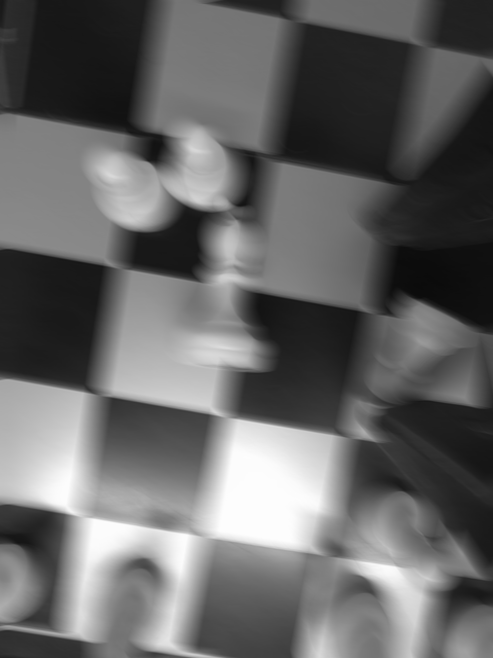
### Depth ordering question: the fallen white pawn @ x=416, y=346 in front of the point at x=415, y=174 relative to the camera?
no

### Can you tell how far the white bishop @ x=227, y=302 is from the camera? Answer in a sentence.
From the lens, the white bishop @ x=227, y=302 is about 87 millimetres away.

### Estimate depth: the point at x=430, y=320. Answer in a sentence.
In camera coordinates, the point at x=430, y=320 has a depth of 93 millimetres.

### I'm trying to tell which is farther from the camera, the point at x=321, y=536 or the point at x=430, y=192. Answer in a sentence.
Between the point at x=321, y=536 and the point at x=430, y=192, the greater distance from the camera belongs to the point at x=321, y=536.

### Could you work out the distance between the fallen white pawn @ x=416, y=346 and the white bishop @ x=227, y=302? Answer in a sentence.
The Euclidean distance from the fallen white pawn @ x=416, y=346 to the white bishop @ x=227, y=302 measures 47 millimetres.

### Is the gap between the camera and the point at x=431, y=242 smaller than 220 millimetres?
yes

